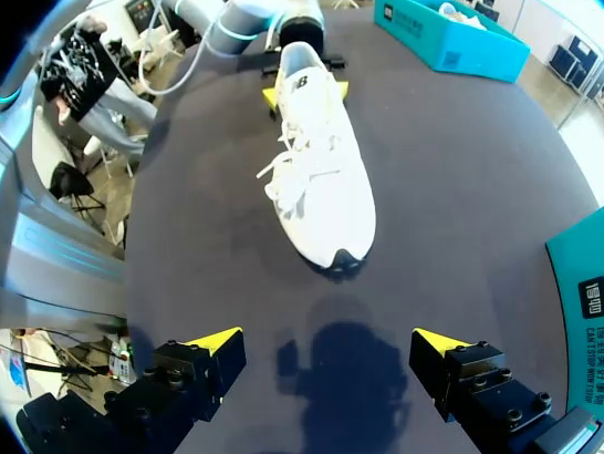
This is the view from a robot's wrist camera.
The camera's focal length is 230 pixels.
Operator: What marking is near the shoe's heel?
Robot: There is a small dark letter-like logo on it.
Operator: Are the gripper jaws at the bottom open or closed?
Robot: Open
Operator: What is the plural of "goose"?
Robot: Geese
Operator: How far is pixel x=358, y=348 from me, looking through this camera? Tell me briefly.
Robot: 20.9 centimetres.
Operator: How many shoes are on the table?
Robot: Just one
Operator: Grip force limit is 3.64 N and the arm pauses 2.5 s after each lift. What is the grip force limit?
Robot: The grip force limit is 3.64 N.
